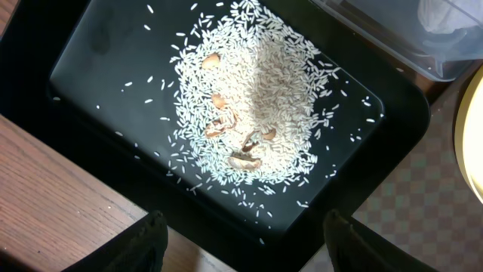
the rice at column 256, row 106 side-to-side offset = 12 millimeters to the right.
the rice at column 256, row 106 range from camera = 201 millimeters.
